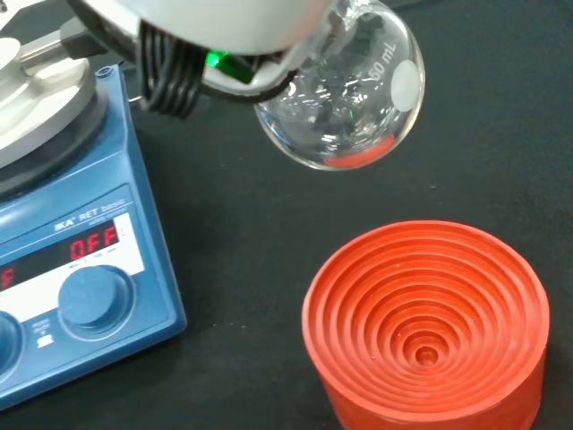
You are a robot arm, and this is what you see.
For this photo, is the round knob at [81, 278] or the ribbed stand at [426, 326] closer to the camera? the ribbed stand
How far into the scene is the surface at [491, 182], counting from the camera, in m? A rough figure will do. 0.34 m
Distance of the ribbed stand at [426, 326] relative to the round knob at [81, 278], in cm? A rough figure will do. 18 cm
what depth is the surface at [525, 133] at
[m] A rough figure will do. 0.36 m
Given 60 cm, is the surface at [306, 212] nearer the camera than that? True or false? true
